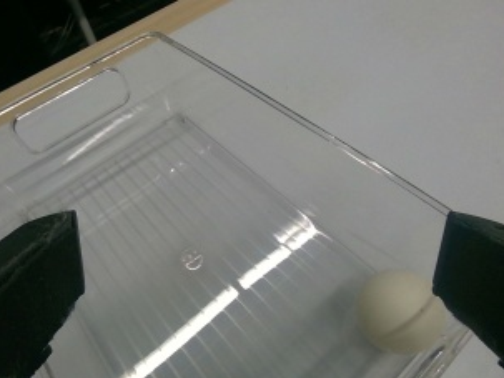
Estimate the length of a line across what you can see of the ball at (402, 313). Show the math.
Actual span ≈ 3.7 cm
Edges: (402, 272), (402, 353)
Span in pixels = 353 - 272 = 81 px
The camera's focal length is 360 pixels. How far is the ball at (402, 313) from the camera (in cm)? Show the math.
Distance = focal length · actual span / span in pixels = 360 · 3.7 / 81 = 16.4 cm
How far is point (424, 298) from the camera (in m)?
0.165
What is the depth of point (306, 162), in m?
0.280
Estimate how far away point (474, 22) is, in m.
0.351
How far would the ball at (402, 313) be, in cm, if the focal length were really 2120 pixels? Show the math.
Distance = focal length · actual span / span in pixels = 2120 · 3.7 / 81 = 96.8 cm
